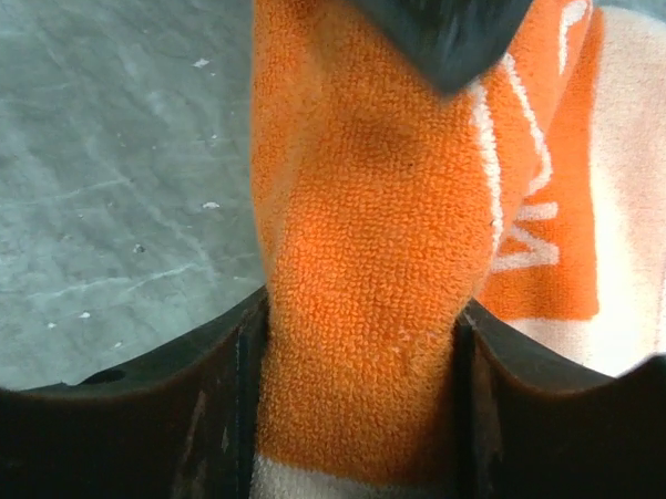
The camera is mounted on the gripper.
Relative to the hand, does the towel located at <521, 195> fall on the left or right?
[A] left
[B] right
[B]
